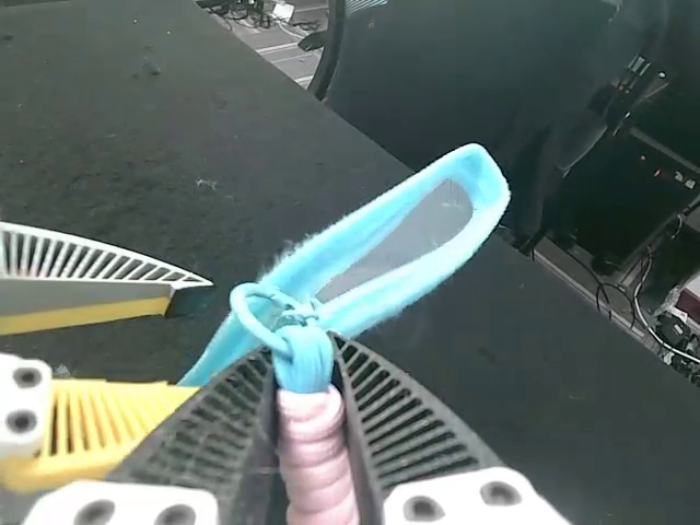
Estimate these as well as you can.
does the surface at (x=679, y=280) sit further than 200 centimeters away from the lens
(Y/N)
N
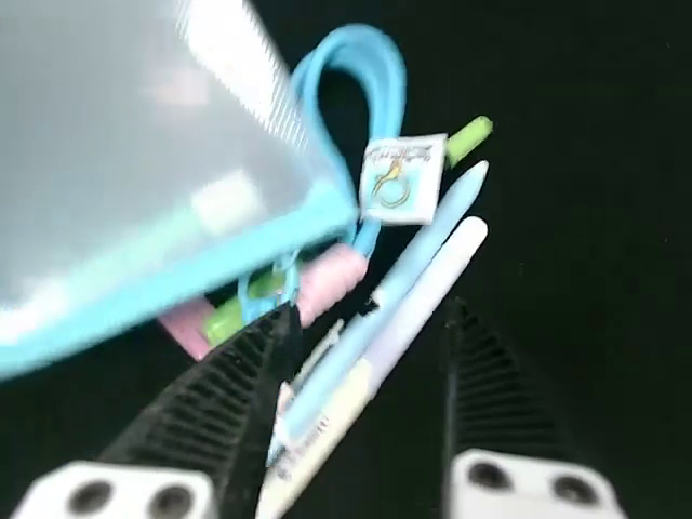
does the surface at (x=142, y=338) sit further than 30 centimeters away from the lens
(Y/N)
N
